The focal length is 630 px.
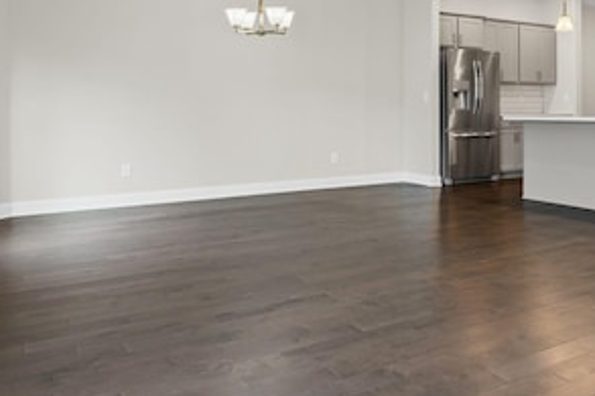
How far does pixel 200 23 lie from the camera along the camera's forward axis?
692cm

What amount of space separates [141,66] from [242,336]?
14.5 ft

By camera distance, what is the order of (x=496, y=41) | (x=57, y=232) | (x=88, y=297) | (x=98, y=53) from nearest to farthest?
(x=88, y=297)
(x=57, y=232)
(x=98, y=53)
(x=496, y=41)

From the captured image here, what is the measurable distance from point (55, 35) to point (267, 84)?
87.6 inches

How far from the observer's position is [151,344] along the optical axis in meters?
2.96

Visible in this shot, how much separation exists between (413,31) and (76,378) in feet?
20.7

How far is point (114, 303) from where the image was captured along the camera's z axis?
356cm

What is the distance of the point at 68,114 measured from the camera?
649 cm

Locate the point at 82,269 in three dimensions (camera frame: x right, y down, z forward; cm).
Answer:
(-131, 41, 431)

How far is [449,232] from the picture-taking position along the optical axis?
16.4ft

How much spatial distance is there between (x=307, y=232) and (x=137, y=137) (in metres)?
2.50

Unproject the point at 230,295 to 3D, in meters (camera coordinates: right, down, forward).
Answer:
(-0.34, 0.50, 3.60)

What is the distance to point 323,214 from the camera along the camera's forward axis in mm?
6033

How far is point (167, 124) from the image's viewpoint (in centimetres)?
691

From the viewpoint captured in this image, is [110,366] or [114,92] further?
[114,92]

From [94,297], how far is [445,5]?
6399 mm

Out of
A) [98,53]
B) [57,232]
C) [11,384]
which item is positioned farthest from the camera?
[98,53]

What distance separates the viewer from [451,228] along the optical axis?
5.17m

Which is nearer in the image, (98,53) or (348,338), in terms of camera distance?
(348,338)

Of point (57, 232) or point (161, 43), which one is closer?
point (57, 232)

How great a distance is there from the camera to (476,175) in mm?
8071

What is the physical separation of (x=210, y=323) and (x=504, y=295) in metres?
1.51

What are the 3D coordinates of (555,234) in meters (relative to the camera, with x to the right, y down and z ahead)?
(2.02, 0.29, 4.77)
